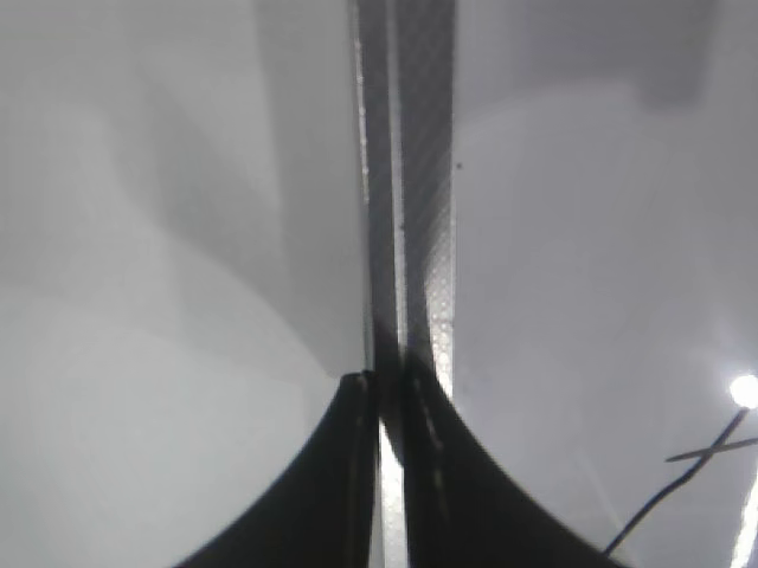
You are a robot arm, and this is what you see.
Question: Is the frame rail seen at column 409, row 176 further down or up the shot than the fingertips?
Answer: Up.

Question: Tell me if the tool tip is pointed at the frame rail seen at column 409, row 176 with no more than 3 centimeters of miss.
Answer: No.

